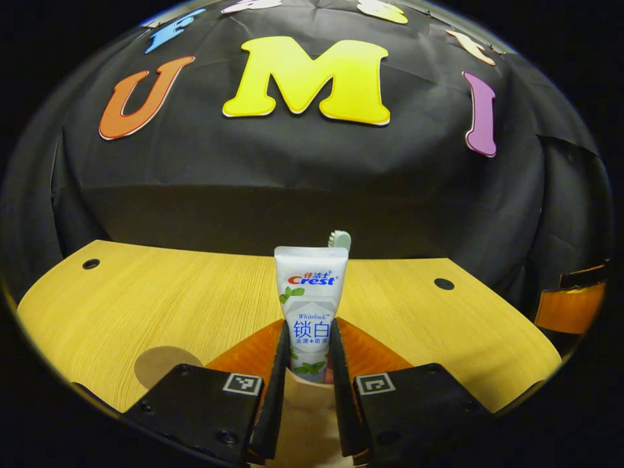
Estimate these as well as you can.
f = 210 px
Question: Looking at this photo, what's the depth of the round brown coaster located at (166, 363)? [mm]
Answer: The depth is 142 mm.

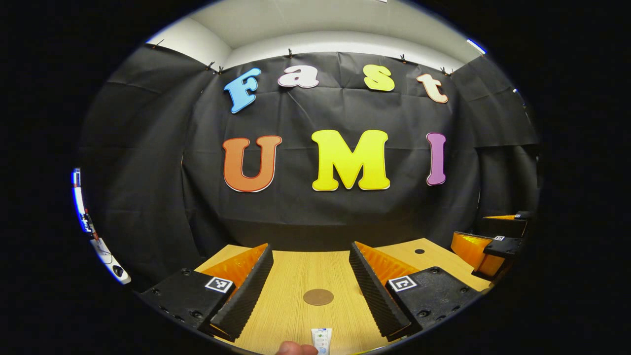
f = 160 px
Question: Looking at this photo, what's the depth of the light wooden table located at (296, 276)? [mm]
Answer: The depth is 465 mm.

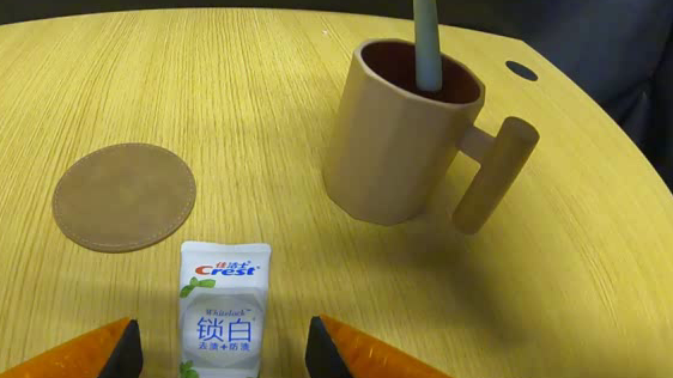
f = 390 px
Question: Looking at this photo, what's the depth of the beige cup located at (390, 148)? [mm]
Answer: The depth is 191 mm.

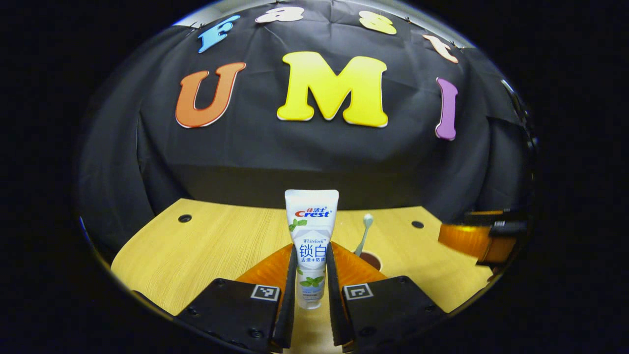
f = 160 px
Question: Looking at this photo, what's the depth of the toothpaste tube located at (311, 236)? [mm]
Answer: The depth is 133 mm.

